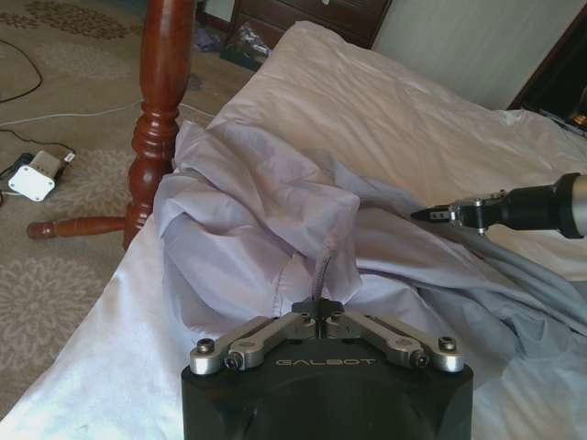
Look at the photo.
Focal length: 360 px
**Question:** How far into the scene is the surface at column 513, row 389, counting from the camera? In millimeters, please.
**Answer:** The surface at column 513, row 389 sits about 423 mm away.

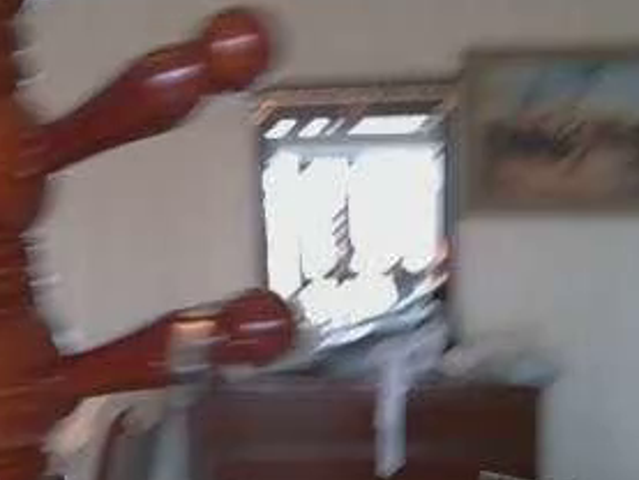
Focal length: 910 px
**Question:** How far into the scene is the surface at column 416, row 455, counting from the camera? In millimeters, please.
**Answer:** The surface at column 416, row 455 sits about 2955 mm away.

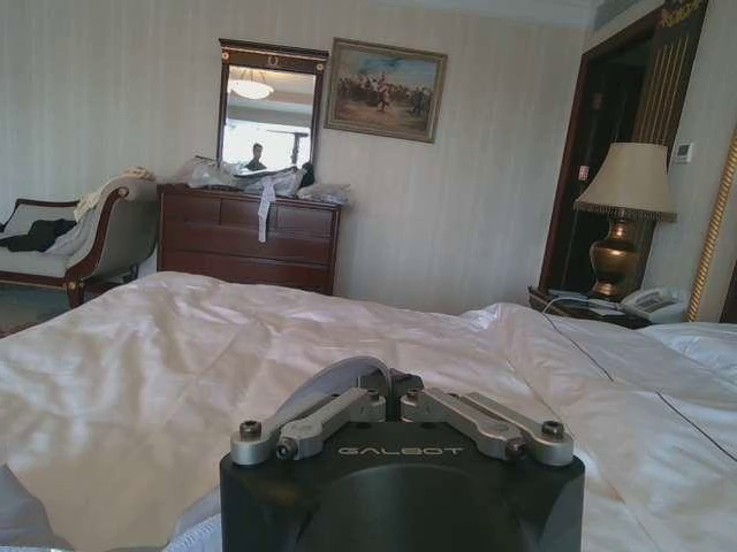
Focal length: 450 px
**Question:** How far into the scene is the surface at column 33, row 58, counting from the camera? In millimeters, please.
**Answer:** The surface at column 33, row 58 sits about 3146 mm away.

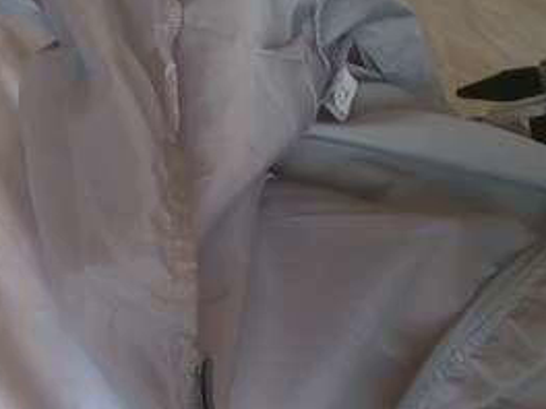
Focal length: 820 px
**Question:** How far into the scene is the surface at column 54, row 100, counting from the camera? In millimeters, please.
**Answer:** The surface at column 54, row 100 sits about 311 mm away.

